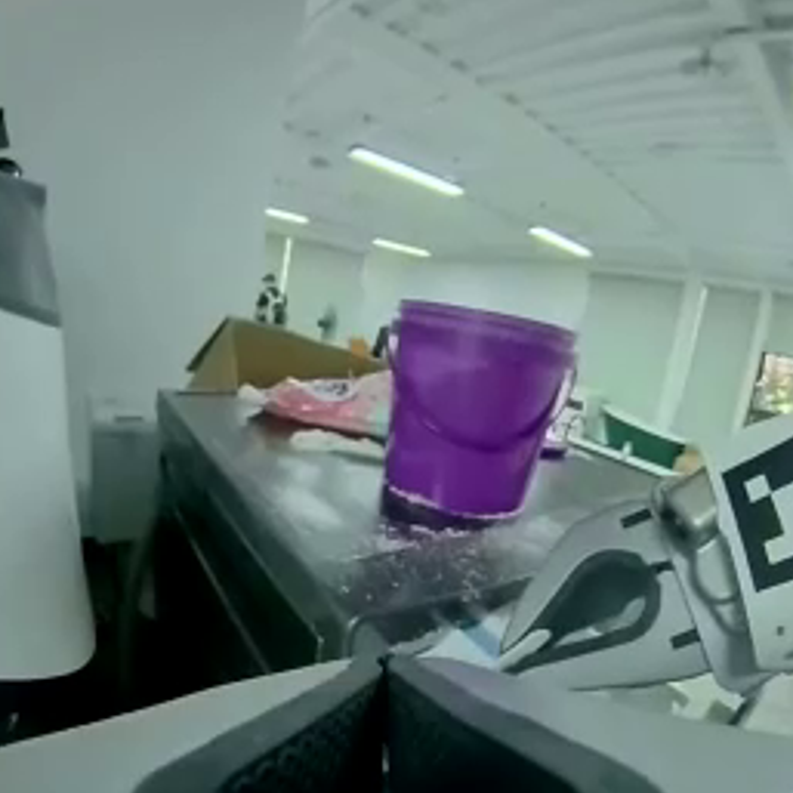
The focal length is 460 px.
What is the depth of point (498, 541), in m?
0.334
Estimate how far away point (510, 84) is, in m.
2.435
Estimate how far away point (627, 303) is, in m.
5.156
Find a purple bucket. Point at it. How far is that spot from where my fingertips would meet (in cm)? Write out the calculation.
Where the fingertips would meet: at (399, 639), depth ≈ 11.0 cm
Purple bucket: at (479, 377), depth ≈ 34.6 cm
Forward = object depth - fingertip depth = 34.6 - 11.0 = 23.6 cm
Right of the fingertips ≈ 7.7 cm
Down from the fingertips ≈ -8.9 cm
Straight-line distance = √(forward² + right² + down²) = √(23.6² + 7.7² + (-8.9)²) = 26.4 cm
